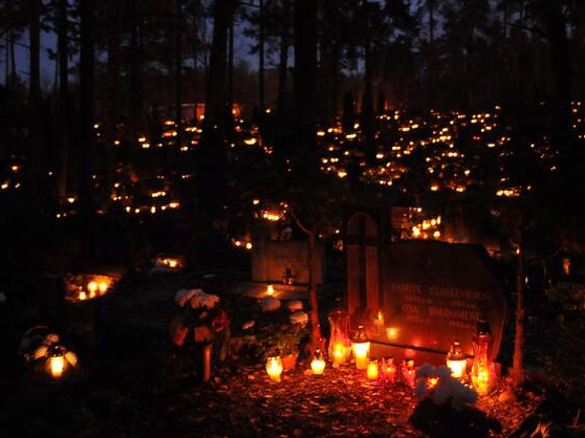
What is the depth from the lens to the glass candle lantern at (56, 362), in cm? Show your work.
Edge pixels: (64, 348), (50, 376)
Real span parallel to the image plane ≈ 34.0 cm
Span in the image = √((64 − 50)² + (376 − 348)²) = 31 px
Focal length ≈ 670 px
Distance = focal length × real span / span in the image = 670 × 34.0 / 31 = 734.8 cm
